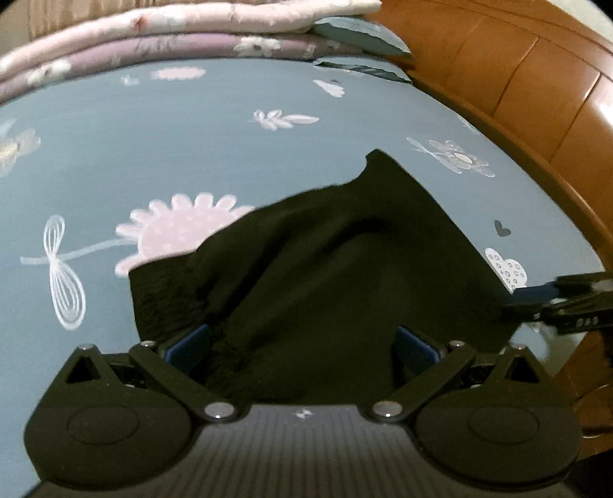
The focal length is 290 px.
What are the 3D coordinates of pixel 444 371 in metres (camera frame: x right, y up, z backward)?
(0.043, -0.035, -0.074)

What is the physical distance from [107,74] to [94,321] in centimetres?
83.9

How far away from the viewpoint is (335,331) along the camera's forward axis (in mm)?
174

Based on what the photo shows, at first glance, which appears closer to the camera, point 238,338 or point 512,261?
point 238,338

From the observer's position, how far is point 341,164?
0.380 metres

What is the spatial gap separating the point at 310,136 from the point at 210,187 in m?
0.201

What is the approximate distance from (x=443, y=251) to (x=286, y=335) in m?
0.198

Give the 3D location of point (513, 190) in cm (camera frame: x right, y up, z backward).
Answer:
(46.9, 14.9, -49.4)

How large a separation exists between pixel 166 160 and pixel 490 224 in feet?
1.565

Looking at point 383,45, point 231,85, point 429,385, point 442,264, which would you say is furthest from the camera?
point 383,45

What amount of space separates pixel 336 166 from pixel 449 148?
0.356 m

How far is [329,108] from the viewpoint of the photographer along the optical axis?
526 millimetres

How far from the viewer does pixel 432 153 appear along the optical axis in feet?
1.625

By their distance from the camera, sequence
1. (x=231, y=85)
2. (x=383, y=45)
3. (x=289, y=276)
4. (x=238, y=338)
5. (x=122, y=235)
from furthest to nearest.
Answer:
1. (x=383, y=45)
2. (x=231, y=85)
3. (x=122, y=235)
4. (x=289, y=276)
5. (x=238, y=338)

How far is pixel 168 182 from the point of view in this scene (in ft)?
0.957

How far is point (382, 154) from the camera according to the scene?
1.118 ft

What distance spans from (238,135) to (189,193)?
15.4 centimetres

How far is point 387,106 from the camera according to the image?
0.637 m

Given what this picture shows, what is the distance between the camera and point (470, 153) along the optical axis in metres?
0.573

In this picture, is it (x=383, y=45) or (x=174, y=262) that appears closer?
(x=174, y=262)

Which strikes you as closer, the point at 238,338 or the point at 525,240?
the point at 238,338

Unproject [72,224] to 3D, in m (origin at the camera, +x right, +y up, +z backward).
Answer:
(-0.239, 0.035, -0.222)

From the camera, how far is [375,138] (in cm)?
47.1
